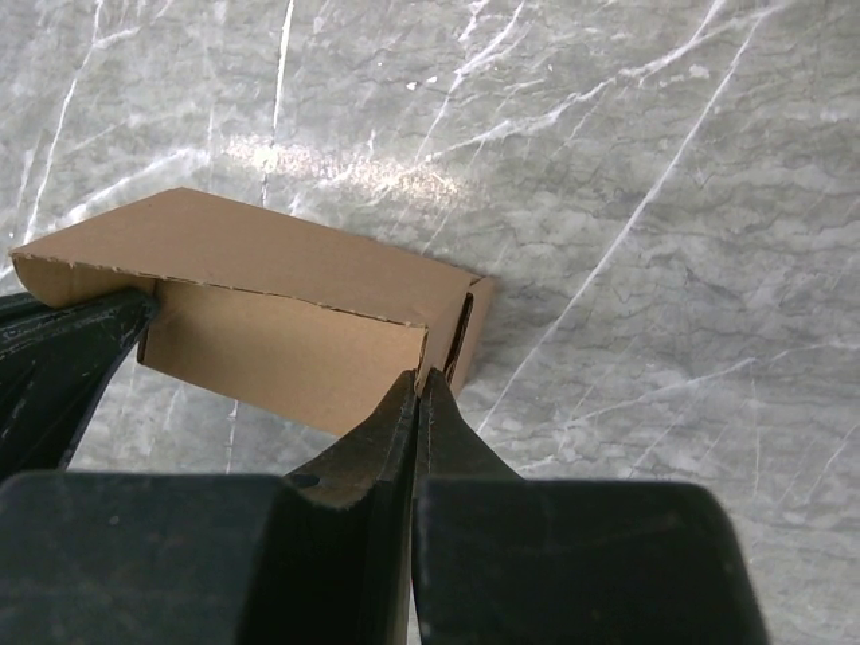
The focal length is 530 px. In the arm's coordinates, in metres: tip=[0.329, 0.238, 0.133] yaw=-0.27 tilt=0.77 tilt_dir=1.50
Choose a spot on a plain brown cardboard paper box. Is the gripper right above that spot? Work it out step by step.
Plain brown cardboard paper box: at (290, 316)
Going straight down, the gripper lands at: (473, 333)
Error right in the image ~ -0.050 m
Error up in the image ~ 0.016 m
Image right, in the arm's axes = (cos(yaw), sin(yaw)) = (cos(-0.27), sin(-0.27)) = (0.964, -0.267)
Image up, in the arm's axes = (-sin(yaw), cos(yaw)) = (0.267, 0.964)
Move = error right * image right + error up * image up = -0.050 * (0.964, -0.267) + 0.016 * (0.267, 0.964) = (-0.044, 0.029) m
Goal = tip + move = (0.329, 0.238) + (-0.044, 0.029) = (0.285, 0.267) m
Distance to move = sqrt((-0.044)**2 + 0.029**2) = 0.053 m
Lined up (within 0.02 m)? 0.053 >= 0.02, so no
